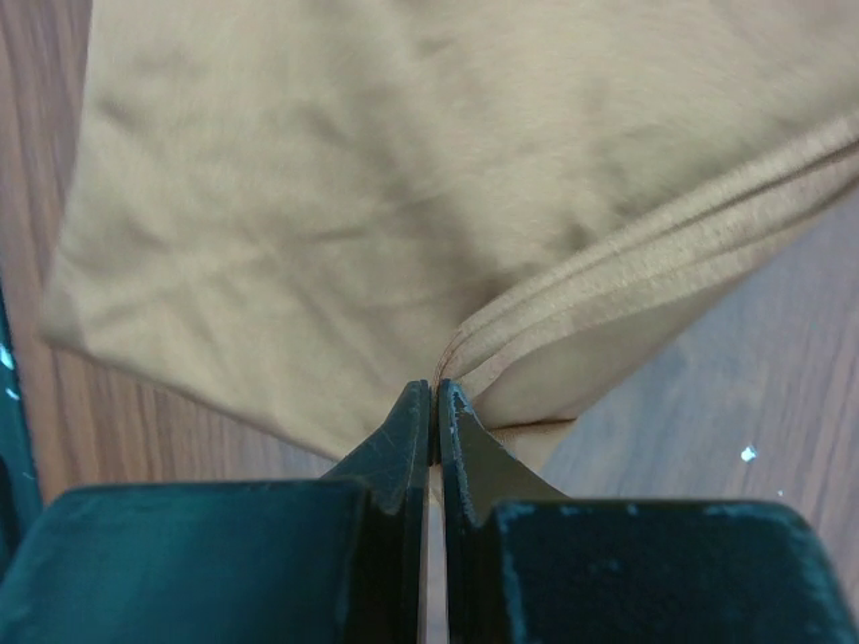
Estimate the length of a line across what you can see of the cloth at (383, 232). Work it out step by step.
Real size ≈ 25.3 cm
Edge pixels: (62, 232), (799, 232)
Apparent size = 799 - 62 = 737 px
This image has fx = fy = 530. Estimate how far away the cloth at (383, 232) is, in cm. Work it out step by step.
Distance from the camera = focal length * real size / apparent size = 530 * 25.3 / 737 = 18.2 cm
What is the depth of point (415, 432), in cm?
10.3
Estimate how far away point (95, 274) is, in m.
0.196
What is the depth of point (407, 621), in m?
0.068
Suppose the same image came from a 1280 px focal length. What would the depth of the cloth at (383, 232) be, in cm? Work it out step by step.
Distance from the camera = focal length * real size / apparent size = 1280 * 25.3 / 737 = 43.9 cm
